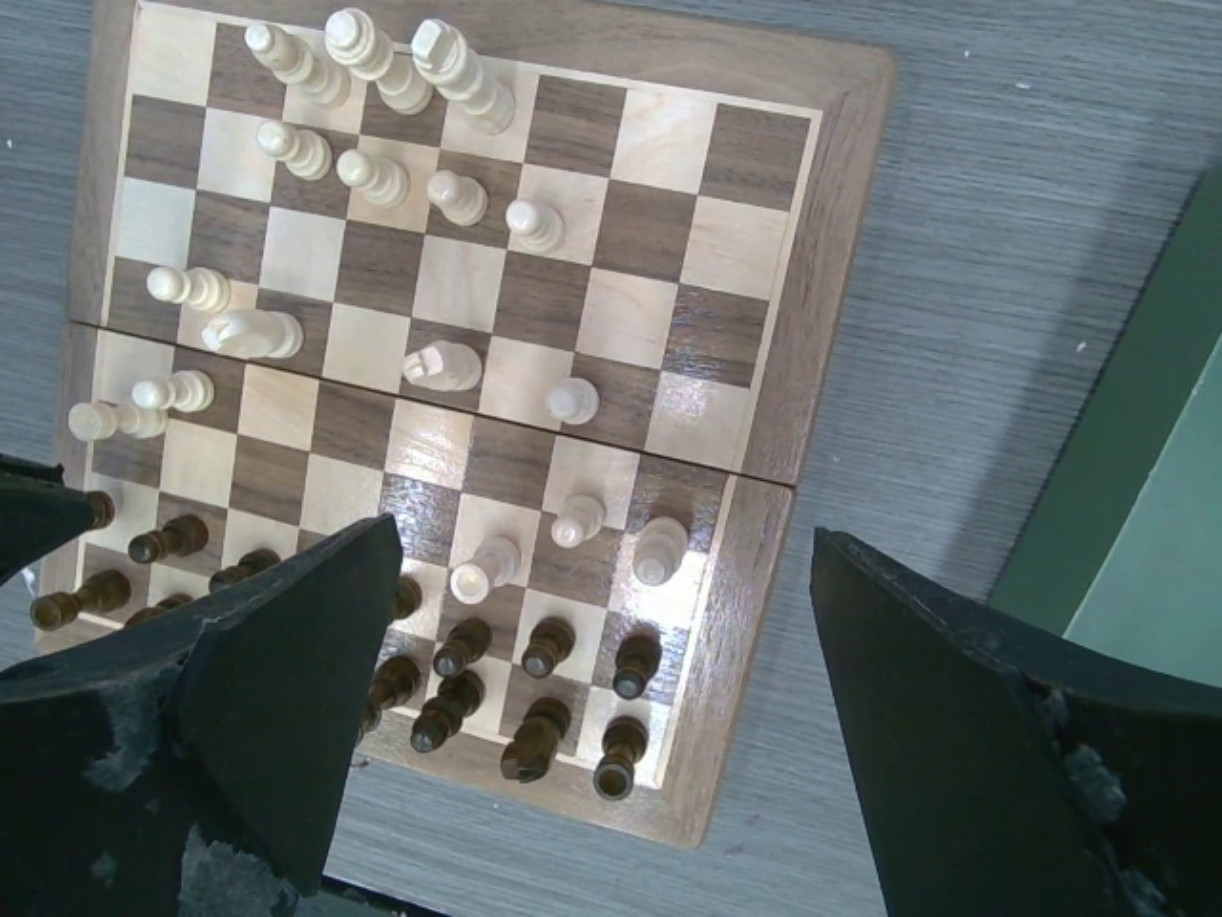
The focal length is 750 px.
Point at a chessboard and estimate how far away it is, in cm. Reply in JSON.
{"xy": [701, 151], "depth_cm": 24.5}
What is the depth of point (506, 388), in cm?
26.4
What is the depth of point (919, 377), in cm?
26.6
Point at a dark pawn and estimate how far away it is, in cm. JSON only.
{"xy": [461, 696], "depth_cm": 26.7}
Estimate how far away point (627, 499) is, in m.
0.262
